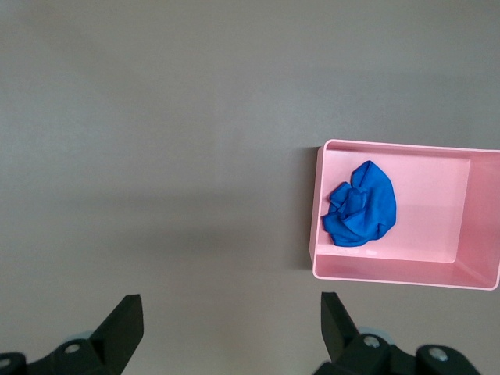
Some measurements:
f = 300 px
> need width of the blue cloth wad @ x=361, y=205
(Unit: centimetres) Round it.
Roughly 16 centimetres.
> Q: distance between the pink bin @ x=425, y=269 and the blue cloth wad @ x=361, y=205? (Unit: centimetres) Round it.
Roughly 18 centimetres.
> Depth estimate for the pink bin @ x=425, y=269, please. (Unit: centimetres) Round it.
Roughly 58 centimetres.
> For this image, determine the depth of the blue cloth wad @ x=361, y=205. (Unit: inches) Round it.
Roughly 23 inches.
